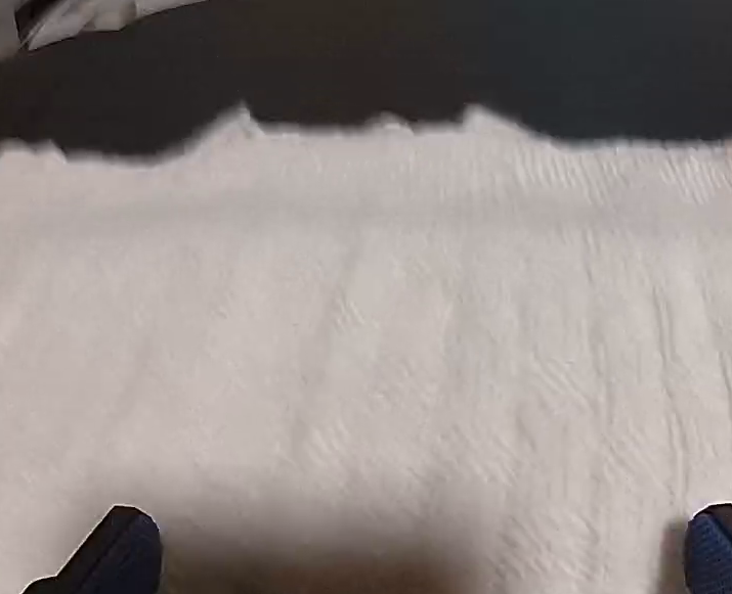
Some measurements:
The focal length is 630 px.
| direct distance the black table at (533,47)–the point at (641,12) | 9.4 cm. |
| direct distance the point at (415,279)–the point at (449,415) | 4.4 cm. |
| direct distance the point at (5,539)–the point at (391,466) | 10.0 cm. |
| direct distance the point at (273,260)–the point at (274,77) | 20.7 cm. |
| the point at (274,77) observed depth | 34.9 cm. |
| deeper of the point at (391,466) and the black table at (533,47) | The black table at (533,47). |
